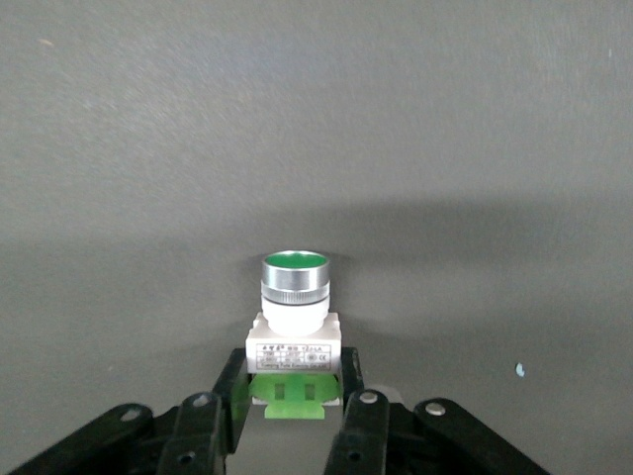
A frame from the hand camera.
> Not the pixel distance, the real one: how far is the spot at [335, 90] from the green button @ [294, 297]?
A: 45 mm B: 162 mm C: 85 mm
C
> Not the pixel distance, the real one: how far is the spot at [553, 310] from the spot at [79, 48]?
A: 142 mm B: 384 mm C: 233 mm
C
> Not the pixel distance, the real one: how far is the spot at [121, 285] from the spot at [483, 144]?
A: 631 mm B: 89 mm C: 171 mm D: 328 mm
C
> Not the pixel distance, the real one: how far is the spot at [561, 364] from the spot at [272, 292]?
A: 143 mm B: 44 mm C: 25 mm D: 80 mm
A
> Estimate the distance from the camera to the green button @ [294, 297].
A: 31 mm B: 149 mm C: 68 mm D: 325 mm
B
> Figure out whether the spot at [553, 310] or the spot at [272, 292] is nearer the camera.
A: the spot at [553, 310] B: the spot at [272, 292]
B
